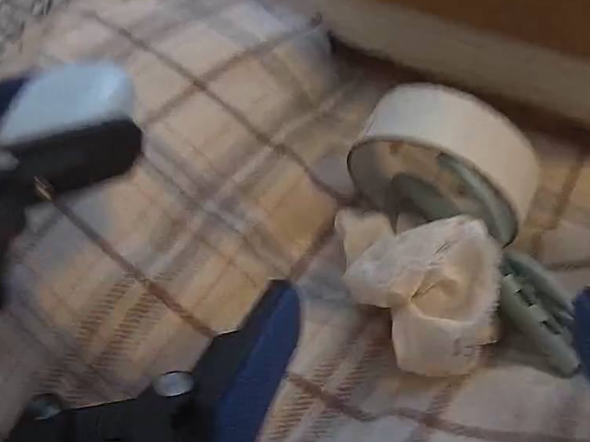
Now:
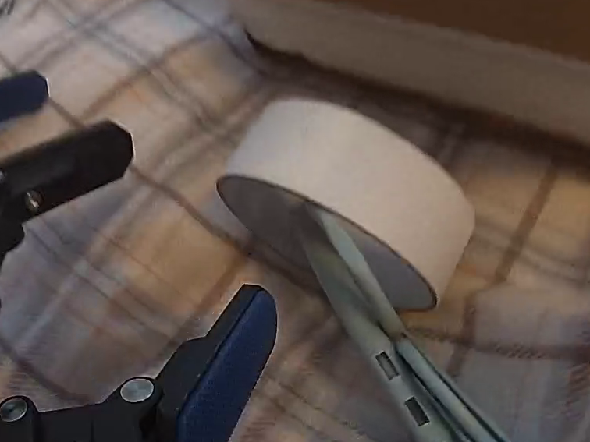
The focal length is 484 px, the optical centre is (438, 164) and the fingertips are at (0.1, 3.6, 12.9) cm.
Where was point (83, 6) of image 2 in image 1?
out of view
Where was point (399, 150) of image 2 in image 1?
[502, 121]
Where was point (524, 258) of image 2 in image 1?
[567, 212]
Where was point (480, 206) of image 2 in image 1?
[541, 172]
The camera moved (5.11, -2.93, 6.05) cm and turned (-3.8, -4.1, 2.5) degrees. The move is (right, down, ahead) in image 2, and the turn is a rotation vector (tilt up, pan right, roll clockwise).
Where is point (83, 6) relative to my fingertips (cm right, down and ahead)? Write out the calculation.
In image 1: out of view, so can't triangulate
Depth by eye ≈ 20.5 cm
Right of the camera ≈ -19.8 cm
Down from the camera ≈ -8.8 cm
Offset = (right, down, depth) - fingertips = (-19.8, -8.8, 20.5) - (0.1, 3.6, 12.9) = (-19.9, -12.4, 7.6) cm
Between the fingers? no
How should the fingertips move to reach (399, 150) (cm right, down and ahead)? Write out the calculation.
In image 1: (502, 121)
Lens distortion: small
With the camera's turn undone = (502, 121) rotated by (3.8, 4.1, -2.5) degrees = (536, 84)
Shift in x = 536 - 399 = 137 px
Pixels from centre = 536 - 438 = 98 px
Depth = (focal length · move right - pixels from centre · move ahead) / shift = (484 · 5.11 - 98 · 6.05) / 137 = (2473.24 - 592.9) / 137 = 1880.34 / 137 = 13.7 cm
Right of the camera = (x - centre x) · depth / focal length = (399 - 438) · 13.7 / 484 = -1.1 cm
Down from the camera = (y - centre y) · depth / focal length = (150 - 164) · 13.7 / 484 = -0.4 cm
Offset = (right, down, depth) - fingertips = (-1.1, -0.4, 13.7) - (0.1, 3.6, 12.9) = (-1.2, -4.0, 0.8) cm
Between the fingers? no
